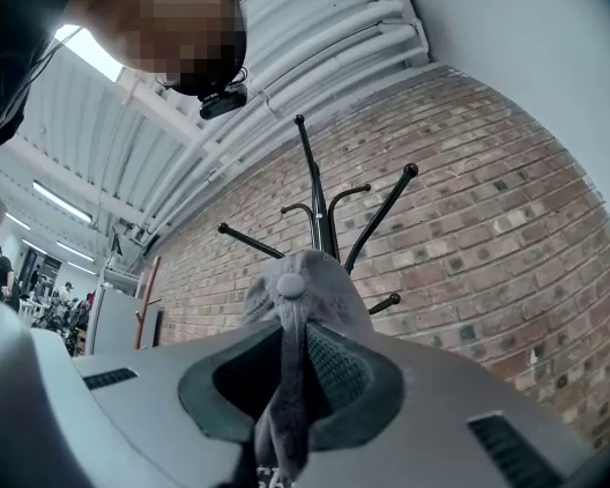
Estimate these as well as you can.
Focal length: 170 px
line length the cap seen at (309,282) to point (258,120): 1212 mm.
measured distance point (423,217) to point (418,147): 322 mm.
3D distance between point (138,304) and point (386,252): 1786 mm.
